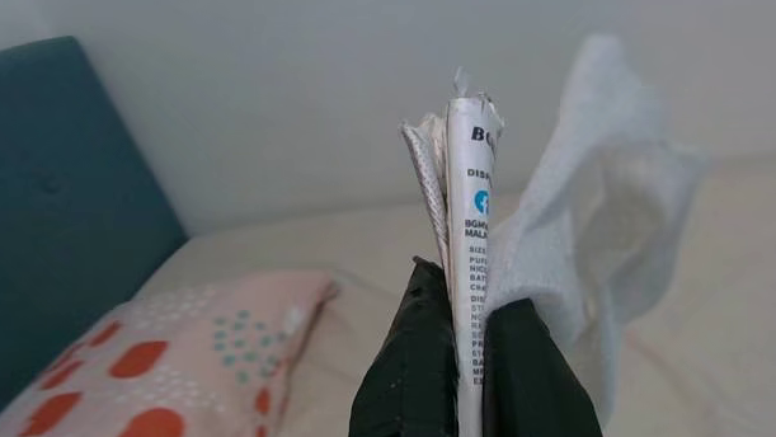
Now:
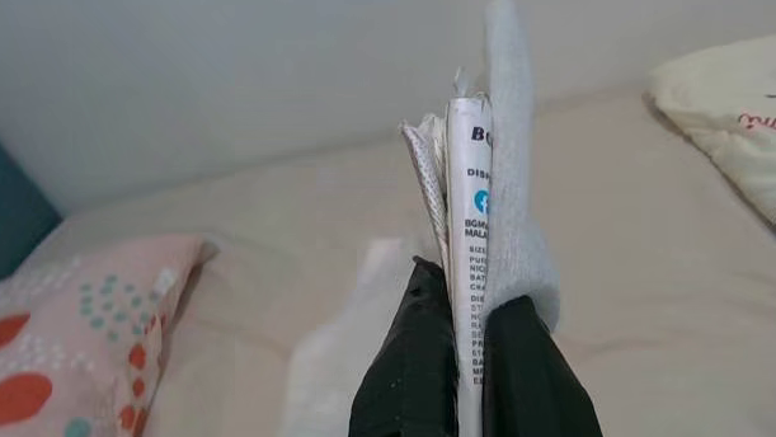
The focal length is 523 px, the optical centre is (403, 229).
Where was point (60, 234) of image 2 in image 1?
[186, 254]
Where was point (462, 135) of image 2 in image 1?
moved
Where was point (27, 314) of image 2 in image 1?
[165, 342]
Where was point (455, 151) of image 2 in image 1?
moved
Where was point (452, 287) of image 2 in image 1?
on the gripper
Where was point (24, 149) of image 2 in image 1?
[166, 169]
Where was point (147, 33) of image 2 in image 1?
[295, 68]
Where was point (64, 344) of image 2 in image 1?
[197, 381]
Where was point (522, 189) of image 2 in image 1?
moved
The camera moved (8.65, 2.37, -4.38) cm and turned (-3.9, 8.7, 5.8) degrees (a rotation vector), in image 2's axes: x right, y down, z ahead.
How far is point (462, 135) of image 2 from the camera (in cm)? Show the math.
Match in image 1: it moved, so can't triangulate
Estimated depth ≈ 10.7 cm
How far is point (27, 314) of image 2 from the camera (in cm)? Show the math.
Match in image 1: (165, 342)
Lens distortion: small
Corrected for the turn = (165, 342) rotated by (3.9, -8.7, -5.8) degrees = (78, 342)
Disparity in x = 78 - 27 = 51 px
Pixels from centre = 78 - 403 = -325 px
Depth = (focal length × move right - pixels from centre × move ahead) / disparity = (523 × 8.65 - (-325) × (-4.38)) / 51 = (4523.95 - 1423.5) / 51 = 3100.45 / 51 = 60.8 cm
